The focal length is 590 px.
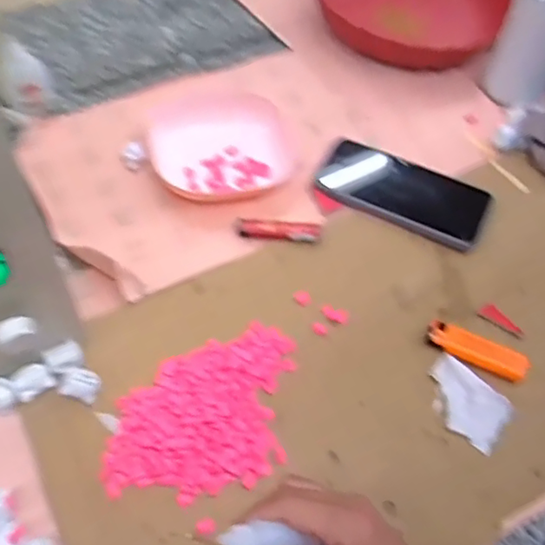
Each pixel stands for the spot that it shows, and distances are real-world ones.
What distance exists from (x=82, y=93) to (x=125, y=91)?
46 millimetres

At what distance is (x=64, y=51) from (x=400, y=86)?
0.386 metres

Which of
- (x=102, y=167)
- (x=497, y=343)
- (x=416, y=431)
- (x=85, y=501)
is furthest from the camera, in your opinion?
(x=102, y=167)

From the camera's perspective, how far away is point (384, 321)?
49.5cm

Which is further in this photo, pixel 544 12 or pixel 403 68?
pixel 403 68

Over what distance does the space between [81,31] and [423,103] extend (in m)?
0.409

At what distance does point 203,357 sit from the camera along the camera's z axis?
0.452 metres

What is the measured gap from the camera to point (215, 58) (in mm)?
693

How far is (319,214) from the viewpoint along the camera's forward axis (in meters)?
0.557

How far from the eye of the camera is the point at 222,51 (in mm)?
702

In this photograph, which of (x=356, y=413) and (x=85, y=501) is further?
(x=356, y=413)

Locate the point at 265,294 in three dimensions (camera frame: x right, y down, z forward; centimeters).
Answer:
(-0.6, 1.9, 49.8)

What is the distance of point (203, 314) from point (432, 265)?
0.683ft

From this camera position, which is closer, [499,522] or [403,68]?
[499,522]

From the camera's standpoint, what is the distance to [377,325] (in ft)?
1.615

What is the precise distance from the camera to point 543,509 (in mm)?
429

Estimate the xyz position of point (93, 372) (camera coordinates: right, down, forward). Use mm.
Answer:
(-134, 75, 435)

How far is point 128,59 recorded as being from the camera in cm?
67.8

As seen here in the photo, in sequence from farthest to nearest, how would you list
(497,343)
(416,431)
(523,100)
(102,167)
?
(523,100) > (102,167) > (497,343) > (416,431)

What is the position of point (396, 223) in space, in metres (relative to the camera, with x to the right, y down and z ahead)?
(0.116, -0.046, 0.551)

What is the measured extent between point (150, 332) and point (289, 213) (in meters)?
0.174

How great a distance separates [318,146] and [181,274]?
0.674 feet

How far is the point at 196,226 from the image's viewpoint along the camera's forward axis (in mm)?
537
